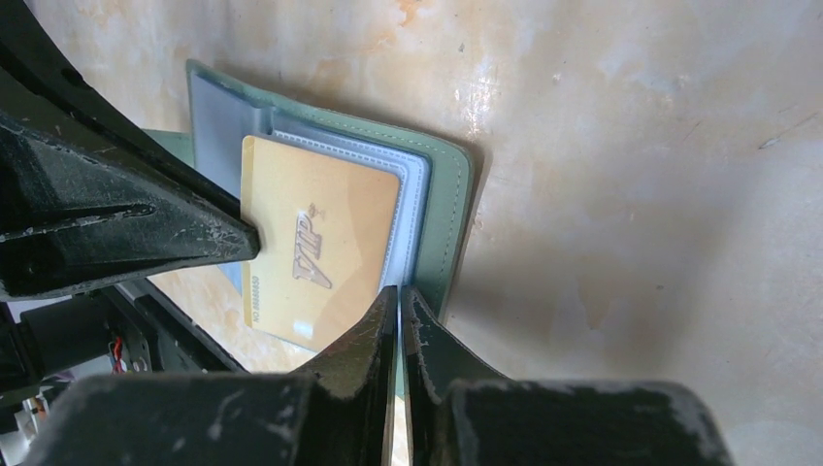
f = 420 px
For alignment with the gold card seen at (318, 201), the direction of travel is left.
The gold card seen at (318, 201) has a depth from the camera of 14.2 centimeters.
